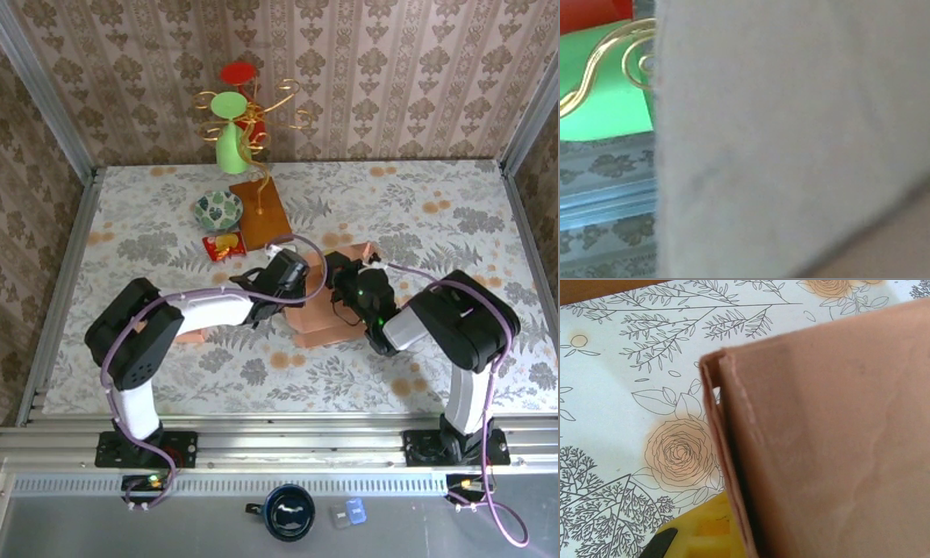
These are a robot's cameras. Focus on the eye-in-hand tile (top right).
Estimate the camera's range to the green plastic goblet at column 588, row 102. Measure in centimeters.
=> 34 centimeters.
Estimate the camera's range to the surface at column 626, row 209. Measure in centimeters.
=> 84 centimeters.
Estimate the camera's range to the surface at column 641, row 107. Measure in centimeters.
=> 35 centimeters.
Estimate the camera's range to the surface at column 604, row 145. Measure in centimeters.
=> 74 centimeters.
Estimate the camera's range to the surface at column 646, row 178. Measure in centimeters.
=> 84 centimeters.
